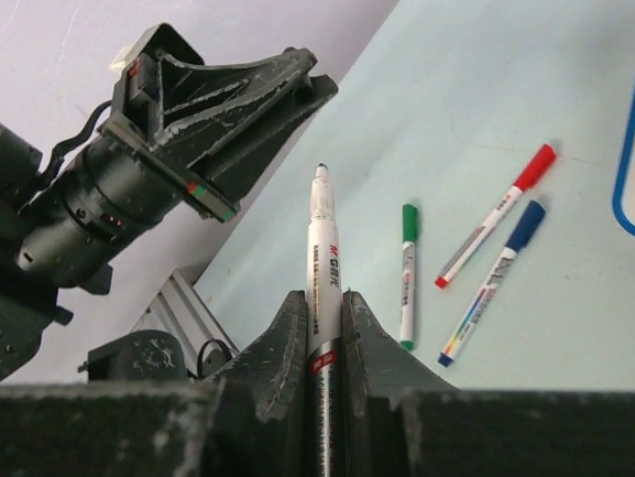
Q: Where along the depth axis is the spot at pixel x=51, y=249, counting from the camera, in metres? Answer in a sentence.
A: I'd say 0.274 m.
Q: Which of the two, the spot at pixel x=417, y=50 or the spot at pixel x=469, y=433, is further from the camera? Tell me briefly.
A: Probably the spot at pixel x=417, y=50.
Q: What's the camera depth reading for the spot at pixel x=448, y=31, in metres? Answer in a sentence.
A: It's 0.547 m away.
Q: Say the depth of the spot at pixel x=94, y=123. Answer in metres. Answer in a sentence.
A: That's 0.278 m.
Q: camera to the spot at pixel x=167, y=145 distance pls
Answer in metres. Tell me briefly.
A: Approximately 0.226 m.
